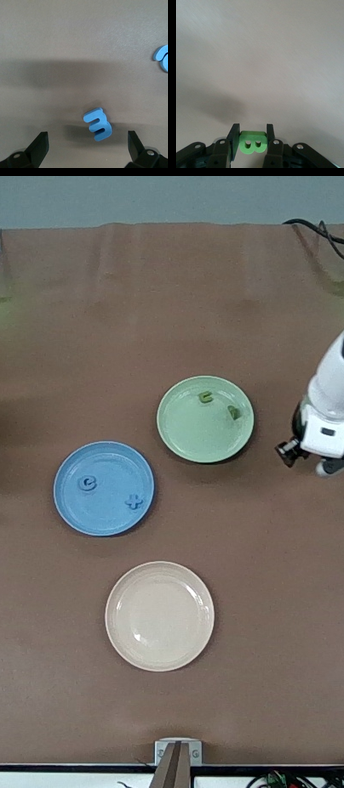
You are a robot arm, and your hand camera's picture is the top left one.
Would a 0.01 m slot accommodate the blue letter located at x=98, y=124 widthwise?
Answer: no
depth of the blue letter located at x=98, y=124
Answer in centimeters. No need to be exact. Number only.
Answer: 16
